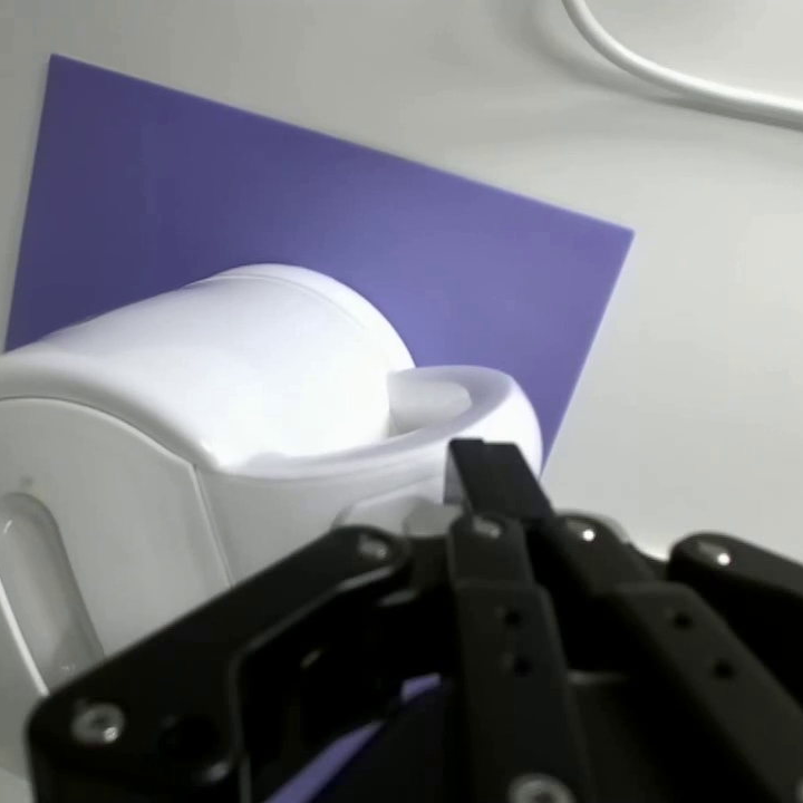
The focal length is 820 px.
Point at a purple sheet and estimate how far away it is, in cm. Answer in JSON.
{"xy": [184, 187], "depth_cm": 36.1}
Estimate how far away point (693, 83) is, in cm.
30.0
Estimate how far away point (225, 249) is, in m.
0.364
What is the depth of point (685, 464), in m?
0.339
